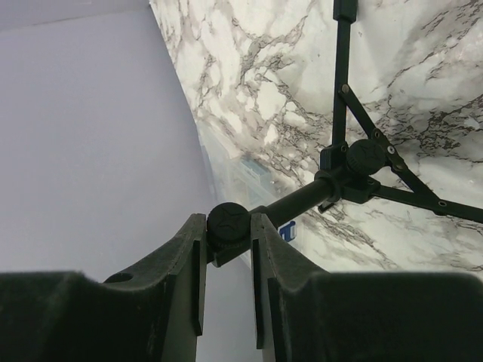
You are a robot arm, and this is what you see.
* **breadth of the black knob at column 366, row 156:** 0.9in.
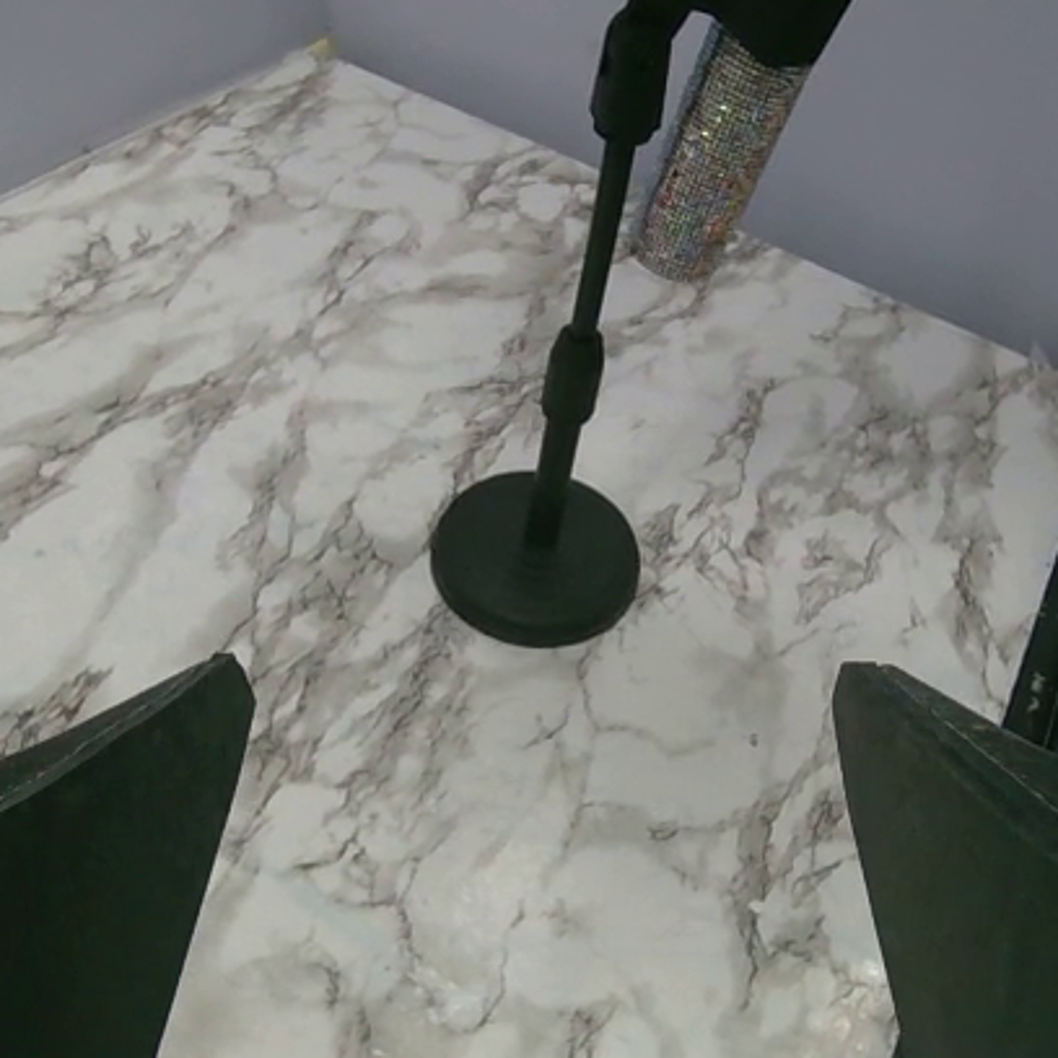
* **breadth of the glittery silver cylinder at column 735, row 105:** 1.4in.
